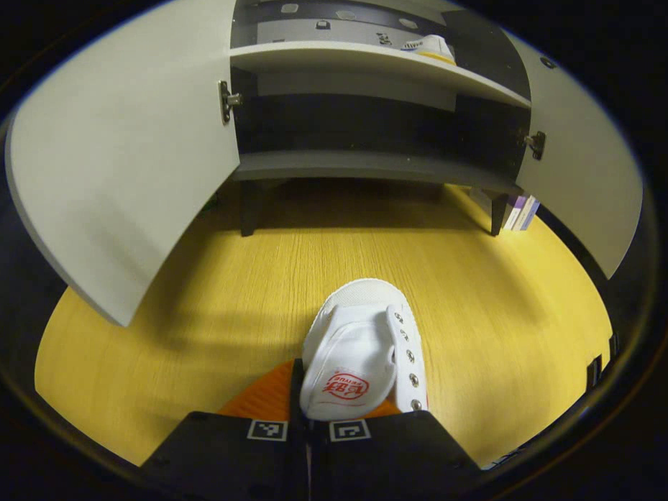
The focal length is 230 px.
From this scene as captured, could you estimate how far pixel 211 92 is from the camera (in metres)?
0.148

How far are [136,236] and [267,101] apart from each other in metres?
0.474

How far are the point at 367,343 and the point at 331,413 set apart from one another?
0.051 m

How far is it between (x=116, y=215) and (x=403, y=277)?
0.305m

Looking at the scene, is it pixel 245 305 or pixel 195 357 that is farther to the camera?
pixel 245 305

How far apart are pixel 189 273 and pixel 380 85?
56.9cm

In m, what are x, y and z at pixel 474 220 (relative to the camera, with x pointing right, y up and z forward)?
(0.303, 0.073, 0.421)

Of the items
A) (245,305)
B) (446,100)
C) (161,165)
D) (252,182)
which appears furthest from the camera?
(446,100)

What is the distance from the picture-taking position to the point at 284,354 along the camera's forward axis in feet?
0.672

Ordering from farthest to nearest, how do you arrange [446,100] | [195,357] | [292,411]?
[446,100], [195,357], [292,411]

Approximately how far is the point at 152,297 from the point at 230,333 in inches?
5.35

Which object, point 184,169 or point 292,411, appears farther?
point 184,169

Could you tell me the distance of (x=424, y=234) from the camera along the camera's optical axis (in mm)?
370

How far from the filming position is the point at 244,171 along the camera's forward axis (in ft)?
0.797

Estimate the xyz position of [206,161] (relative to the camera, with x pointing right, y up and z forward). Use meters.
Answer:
(-0.115, 0.095, 0.174)

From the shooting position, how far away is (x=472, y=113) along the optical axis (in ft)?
1.168

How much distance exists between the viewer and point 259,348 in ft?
0.677

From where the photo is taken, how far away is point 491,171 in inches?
12.96

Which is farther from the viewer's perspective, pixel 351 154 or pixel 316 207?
pixel 316 207

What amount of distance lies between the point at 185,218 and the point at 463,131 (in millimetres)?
585

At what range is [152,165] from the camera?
3.98 inches

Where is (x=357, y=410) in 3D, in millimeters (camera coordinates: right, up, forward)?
(14, -84, 82)

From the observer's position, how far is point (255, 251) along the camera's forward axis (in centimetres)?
31.5
